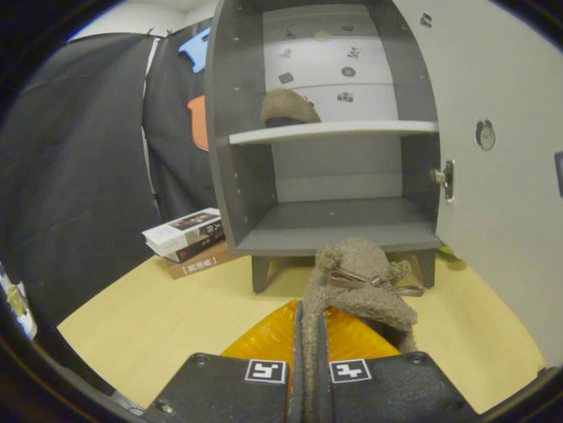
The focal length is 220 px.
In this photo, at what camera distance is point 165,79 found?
783 millimetres

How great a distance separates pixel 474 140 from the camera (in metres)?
0.162

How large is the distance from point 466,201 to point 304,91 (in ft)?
1.651

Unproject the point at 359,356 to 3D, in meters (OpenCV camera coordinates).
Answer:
(0.031, 0.072, 0.069)

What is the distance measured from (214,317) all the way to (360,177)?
0.518 meters

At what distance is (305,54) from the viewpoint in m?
0.461

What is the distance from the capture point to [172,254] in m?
0.522

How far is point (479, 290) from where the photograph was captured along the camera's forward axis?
0.854 ft

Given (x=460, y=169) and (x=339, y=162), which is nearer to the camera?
(x=460, y=169)

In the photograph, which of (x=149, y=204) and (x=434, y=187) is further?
(x=149, y=204)

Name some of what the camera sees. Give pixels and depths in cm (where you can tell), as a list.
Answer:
- wooden floor (170, 320): 35.5 cm
- grey shoe cabinet (234, 143): 37.2 cm
- fuzzy brown shoe (362, 283)

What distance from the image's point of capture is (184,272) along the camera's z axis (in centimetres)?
53.2

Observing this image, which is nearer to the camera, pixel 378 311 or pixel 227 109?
pixel 378 311

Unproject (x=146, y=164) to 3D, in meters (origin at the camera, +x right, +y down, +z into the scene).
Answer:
(-0.666, -0.261, 0.891)

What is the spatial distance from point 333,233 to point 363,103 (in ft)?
1.323

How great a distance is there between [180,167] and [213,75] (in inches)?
27.00

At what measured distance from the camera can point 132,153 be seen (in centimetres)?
80.2

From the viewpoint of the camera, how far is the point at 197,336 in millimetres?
312
